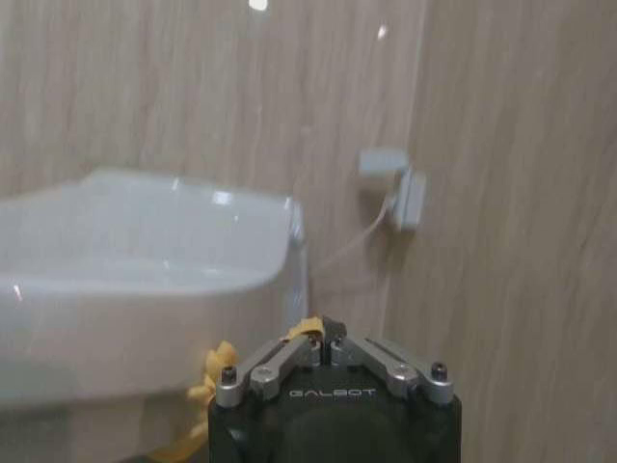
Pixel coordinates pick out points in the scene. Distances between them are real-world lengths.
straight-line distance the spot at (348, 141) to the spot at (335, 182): 3.5 inches
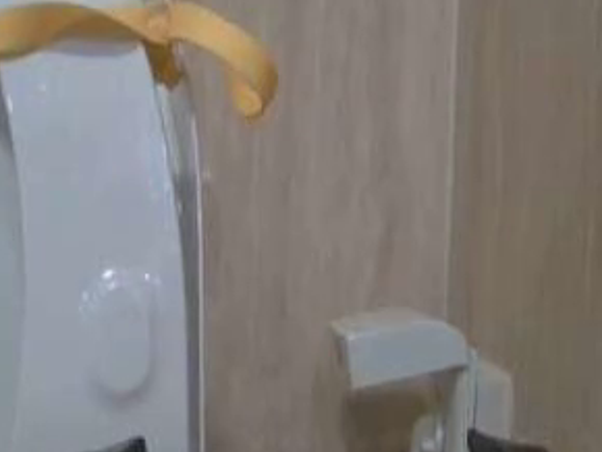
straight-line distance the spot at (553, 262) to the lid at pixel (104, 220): 15.8 inches
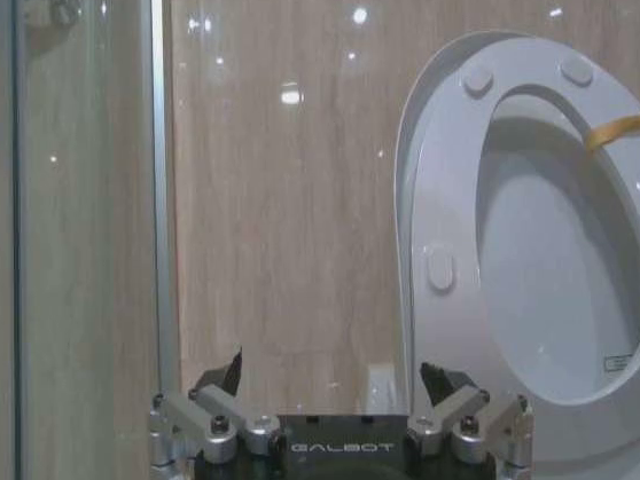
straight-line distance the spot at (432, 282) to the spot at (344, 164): 13.3 inches
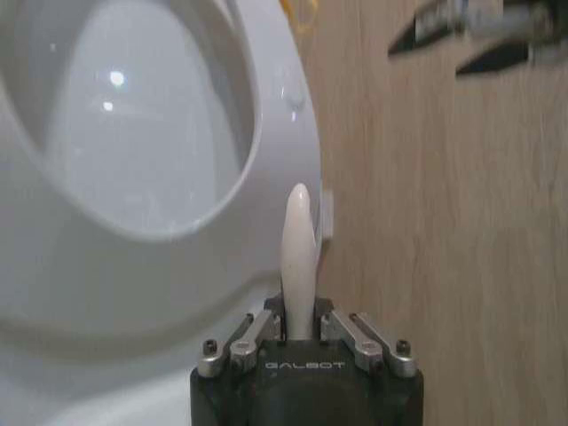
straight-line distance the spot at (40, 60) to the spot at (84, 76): 1.3 inches
